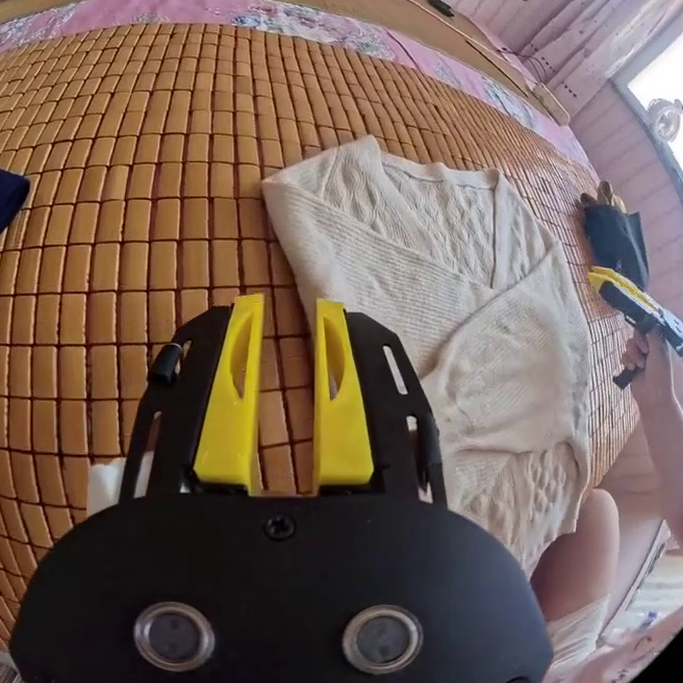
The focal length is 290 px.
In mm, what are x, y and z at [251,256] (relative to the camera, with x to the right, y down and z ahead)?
(-74, -70, 229)

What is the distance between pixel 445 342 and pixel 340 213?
165 mm

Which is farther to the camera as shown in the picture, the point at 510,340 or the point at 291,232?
the point at 510,340

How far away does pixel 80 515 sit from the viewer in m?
0.143

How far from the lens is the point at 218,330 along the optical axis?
3.68 inches

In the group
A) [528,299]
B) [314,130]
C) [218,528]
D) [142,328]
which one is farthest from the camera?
[528,299]

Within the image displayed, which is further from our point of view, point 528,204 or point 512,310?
point 528,204

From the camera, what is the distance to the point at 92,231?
0.568 feet

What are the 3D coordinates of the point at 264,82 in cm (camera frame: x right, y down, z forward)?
(-8.6, -32.7, 27.1)

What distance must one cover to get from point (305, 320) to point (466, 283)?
204 mm

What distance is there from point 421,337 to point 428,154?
0.275m

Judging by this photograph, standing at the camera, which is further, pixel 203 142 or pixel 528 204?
pixel 528 204

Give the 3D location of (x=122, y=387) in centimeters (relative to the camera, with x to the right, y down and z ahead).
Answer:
(-15.6, 4.0, 17.5)

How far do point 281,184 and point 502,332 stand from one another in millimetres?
304

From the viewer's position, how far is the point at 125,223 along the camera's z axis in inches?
7.33

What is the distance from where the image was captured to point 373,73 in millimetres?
366

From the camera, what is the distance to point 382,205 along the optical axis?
291 millimetres

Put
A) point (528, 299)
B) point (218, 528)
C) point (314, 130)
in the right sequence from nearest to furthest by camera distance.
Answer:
1. point (218, 528)
2. point (314, 130)
3. point (528, 299)

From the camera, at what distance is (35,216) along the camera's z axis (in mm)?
148

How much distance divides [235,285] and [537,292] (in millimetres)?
424

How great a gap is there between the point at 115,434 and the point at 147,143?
26.7cm

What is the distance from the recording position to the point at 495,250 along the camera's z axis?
373mm

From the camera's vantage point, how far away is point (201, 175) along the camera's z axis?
219mm
